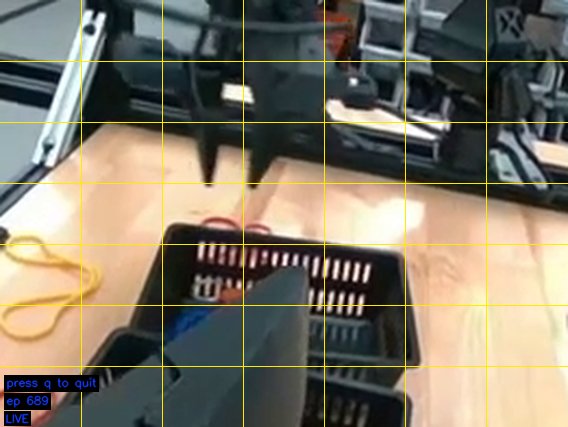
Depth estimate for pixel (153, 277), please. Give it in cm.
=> Seen from the camera, pixel (153, 277) lies at a depth of 42.0 centimetres.
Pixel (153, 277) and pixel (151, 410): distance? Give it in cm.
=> The direct distance between pixel (153, 277) and pixel (151, 410) works out to 36.1 centimetres.
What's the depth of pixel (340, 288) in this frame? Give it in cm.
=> In camera coordinates, pixel (340, 288) has a depth of 48.0 centimetres.
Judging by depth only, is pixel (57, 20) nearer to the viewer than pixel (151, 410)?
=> No.
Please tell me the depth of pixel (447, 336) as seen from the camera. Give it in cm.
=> From the lens, pixel (447, 336) is about 49.1 centimetres away.
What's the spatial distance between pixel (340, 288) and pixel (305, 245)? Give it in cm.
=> Measured point to point, pixel (340, 288) and pixel (305, 245) are 3.9 centimetres apart.
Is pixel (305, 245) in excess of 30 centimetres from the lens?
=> Yes.
